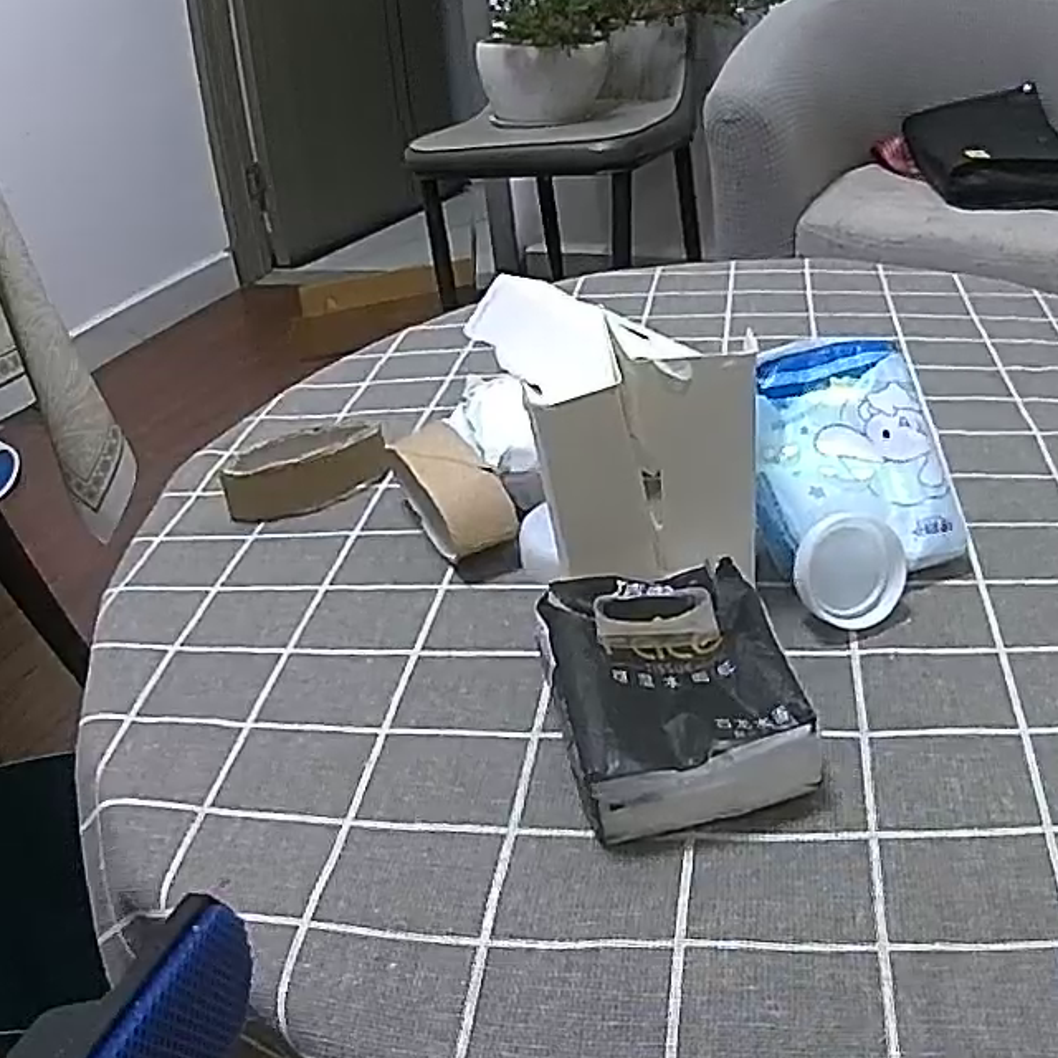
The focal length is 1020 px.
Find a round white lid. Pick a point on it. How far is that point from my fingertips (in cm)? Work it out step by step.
Where the fingertips would meet: at (661, 878), depth ≈ 12.9 cm
Round white lid: at (850, 572), depth ≈ 27.3 cm
Ahead = object depth - fingertip depth = 27.3 - 12.9 = 14.4 cm
Right of the fingertips ≈ 5.3 cm
Down from the fingertips ≈ -4.3 cm
Total distance = √(ahead² + right² + down²) = √(14.4² + 5.3² + (-4.3)²) = 15.9 cm
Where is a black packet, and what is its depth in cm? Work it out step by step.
Pixel: (681, 701)
Edge pixels: (564, 721), (789, 664)
Apparent size = √((789 - 564)² + (721 - 664)²) = 232 px
Physical size ≈ 5.3 cm
Distance = focal length · physical size / apparent size = 1020 · 5.3 / 232 = 23.3 cm
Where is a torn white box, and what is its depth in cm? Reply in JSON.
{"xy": [648, 486], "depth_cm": 25.7}
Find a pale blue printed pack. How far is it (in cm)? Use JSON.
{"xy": [872, 437], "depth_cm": 30.0}
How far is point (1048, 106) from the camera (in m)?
1.352
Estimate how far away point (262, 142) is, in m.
2.291
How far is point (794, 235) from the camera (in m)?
1.186
